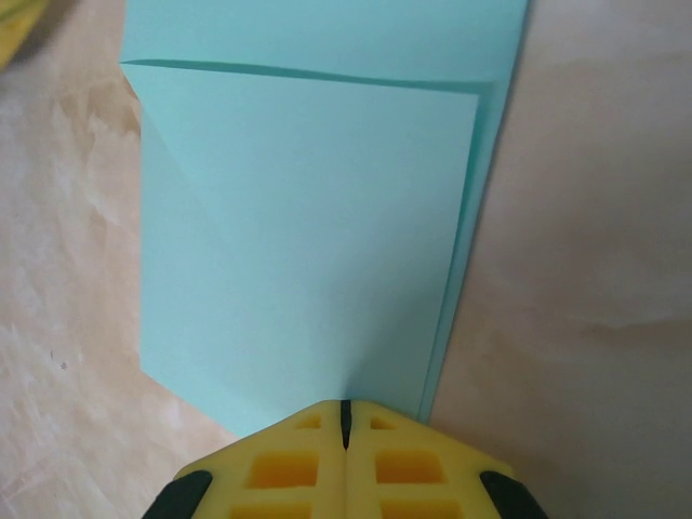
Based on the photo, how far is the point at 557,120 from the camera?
6.3cm

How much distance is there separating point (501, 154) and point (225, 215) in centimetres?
6.5

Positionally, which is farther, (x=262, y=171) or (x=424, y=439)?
(x=262, y=171)

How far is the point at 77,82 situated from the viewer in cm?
12.8

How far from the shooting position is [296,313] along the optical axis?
3.83 inches

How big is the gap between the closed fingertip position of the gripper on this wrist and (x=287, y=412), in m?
0.019

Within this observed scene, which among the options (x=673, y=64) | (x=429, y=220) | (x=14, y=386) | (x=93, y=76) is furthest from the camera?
(x=14, y=386)

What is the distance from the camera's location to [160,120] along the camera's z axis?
0.362 feet

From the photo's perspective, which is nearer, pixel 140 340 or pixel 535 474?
pixel 535 474

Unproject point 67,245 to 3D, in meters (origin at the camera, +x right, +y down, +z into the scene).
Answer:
(-0.100, -0.007, 0.151)

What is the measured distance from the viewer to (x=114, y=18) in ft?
0.371

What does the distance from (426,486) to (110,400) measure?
0.138 metres

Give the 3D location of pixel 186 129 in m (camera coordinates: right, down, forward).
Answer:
(-0.040, -0.034, 0.106)

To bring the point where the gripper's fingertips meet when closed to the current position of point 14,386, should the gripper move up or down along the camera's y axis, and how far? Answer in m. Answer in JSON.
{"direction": "down", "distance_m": 0.025}

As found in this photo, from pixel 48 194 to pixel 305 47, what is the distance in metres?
0.121

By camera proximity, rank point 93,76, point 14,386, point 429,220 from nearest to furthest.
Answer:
point 429,220 → point 93,76 → point 14,386

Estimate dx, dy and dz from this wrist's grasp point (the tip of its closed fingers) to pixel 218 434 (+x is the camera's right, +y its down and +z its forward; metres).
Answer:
(-0.038, 0.014, 0.030)

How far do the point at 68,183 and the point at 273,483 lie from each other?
0.125 meters

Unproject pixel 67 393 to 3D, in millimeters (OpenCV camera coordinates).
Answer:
(-115, 53, 174)

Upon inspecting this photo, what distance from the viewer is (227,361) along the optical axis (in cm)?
11.4

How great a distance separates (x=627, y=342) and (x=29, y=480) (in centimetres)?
27.8

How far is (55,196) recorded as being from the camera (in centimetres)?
14.8

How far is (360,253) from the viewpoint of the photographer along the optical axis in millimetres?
85

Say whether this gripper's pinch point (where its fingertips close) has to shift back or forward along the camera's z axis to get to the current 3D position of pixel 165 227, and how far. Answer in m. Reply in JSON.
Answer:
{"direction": "forward", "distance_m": 0.024}

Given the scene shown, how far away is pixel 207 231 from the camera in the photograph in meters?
0.109

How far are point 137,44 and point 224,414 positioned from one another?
0.102m

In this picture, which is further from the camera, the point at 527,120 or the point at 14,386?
the point at 14,386
